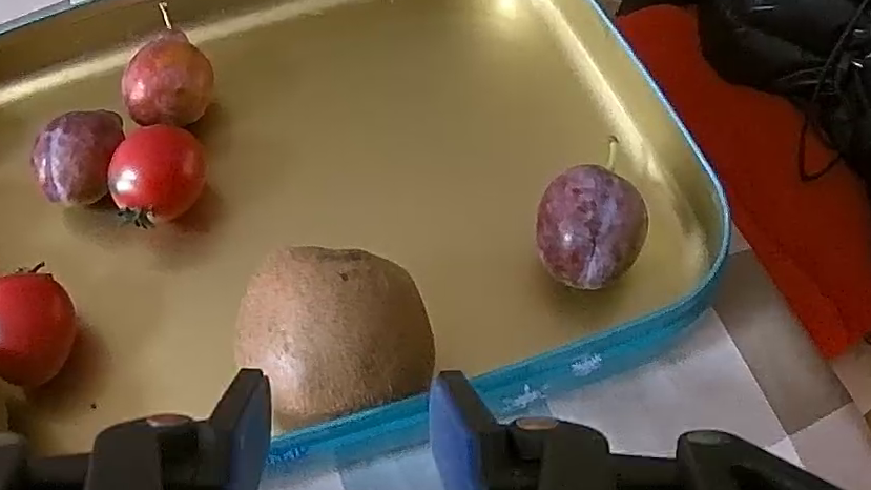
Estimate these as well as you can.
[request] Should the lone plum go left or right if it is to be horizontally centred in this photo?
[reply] left
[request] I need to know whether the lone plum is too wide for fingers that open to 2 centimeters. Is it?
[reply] yep
